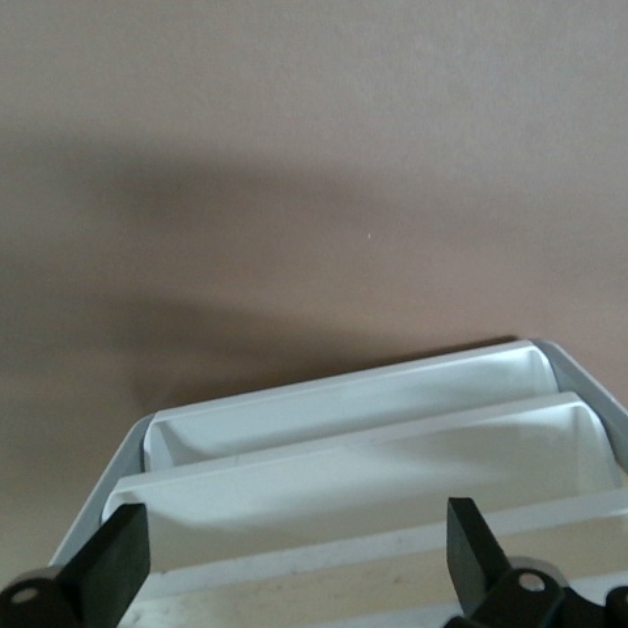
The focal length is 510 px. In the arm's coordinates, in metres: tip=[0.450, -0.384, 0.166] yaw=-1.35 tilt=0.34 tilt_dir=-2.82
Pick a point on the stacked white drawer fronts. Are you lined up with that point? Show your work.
Stacked white drawer fronts: pixel (369, 484)
Going straight down, the gripper lands at: (304, 307)
Error right in the image ≈ 0.032 m
Error up in the image ≈ -0.067 m
Image right, in the arm's axes = (cos(yaw), sin(yaw)) = (cos(-1.35), sin(-1.35)) = (0.219, -0.976)
Image up, in the arm's axes = (-sin(yaw), cos(yaw)) = (0.976, 0.219)
Move = error right * image right + error up * image up = 0.032 * (0.219, -0.976) + (-0.067) * (0.976, 0.219) = (-0.058, -0.046) m
Target = tip + move = (0.450, -0.384) + (-0.058, -0.046) = (0.392, -0.430) m
Distance to move = sqrt((-0.058)^2 + (-0.046)^2) = 0.074 m
Lined up (within 0.02 m)? 0.074 >= 0.02, so no
